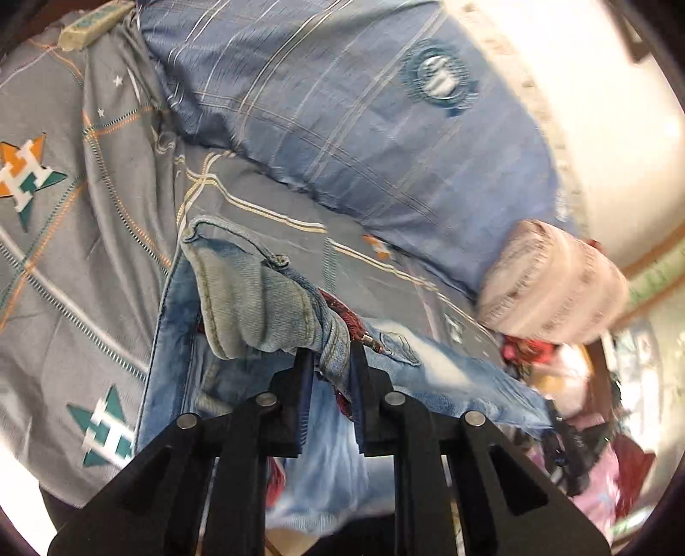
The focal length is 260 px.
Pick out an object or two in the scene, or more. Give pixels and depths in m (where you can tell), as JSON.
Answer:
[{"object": "bed sheet", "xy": [64, 257]}, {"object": "blue plaid pillow", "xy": [364, 128], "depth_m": 0.404}, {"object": "pants", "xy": [257, 308]}, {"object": "striped beige cushion", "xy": [552, 282], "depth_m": 0.502}]

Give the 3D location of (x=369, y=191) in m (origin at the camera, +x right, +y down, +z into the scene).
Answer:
(0.069, -0.171, 0.487)

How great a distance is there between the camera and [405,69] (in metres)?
0.335

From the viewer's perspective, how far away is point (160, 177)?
286mm

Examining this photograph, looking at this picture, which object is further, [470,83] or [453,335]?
[453,335]

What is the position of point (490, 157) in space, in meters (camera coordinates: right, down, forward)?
(0.343, -0.269, 0.459)

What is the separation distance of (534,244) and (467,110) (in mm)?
335

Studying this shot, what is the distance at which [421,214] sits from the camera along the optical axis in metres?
0.534

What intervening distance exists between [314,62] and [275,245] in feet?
1.002

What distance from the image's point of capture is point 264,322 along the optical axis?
10.3 cm

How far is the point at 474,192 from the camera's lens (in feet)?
1.663

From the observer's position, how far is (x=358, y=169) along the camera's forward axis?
452 mm

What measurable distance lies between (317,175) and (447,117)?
27.9 centimetres

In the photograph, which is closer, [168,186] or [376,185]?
[168,186]

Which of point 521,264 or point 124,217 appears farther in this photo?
point 521,264

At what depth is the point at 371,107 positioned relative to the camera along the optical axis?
381 millimetres

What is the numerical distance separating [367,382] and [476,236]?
2.012 feet

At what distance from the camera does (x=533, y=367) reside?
648mm
